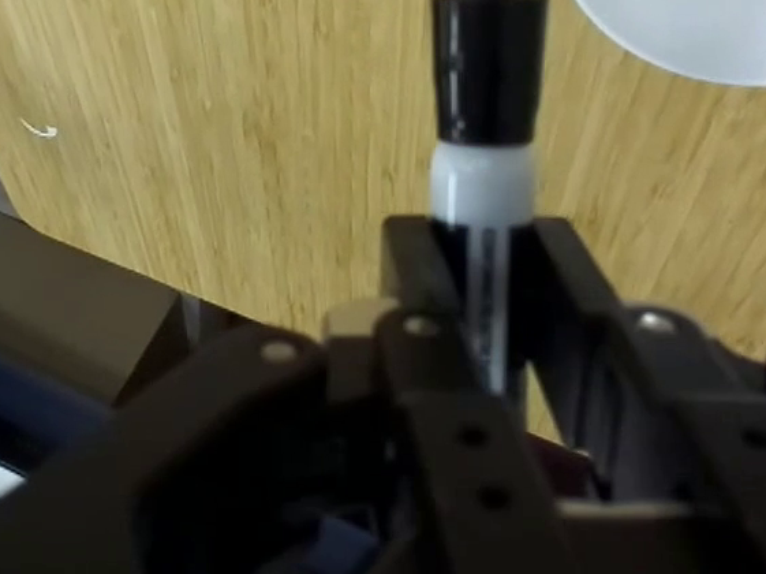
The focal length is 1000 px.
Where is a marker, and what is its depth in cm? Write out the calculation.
Location: (489, 23)
Opposite edges: (430, 179), (532, 186)
Size in pixels = √((532 - 430)² + (186 - 179)²) = 102 px
Physical size ≈ 1.6 cm
Distance from the camera = focal length × physical size / size in pixels = 1000 × 1.6 / 102 = 15.7 cm
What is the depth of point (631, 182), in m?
0.380
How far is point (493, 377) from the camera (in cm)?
16.2
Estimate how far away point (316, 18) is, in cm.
38.5
